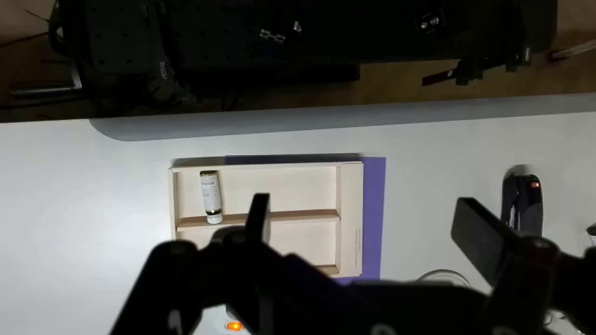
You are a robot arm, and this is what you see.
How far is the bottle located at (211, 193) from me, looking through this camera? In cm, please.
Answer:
47 centimeters
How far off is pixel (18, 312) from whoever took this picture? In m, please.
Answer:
0.47 meters
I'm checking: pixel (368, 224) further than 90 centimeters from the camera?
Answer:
no
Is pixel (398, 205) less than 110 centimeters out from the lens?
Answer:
yes
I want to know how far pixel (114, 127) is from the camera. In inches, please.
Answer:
18 inches
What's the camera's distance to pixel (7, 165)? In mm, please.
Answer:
444 millimeters
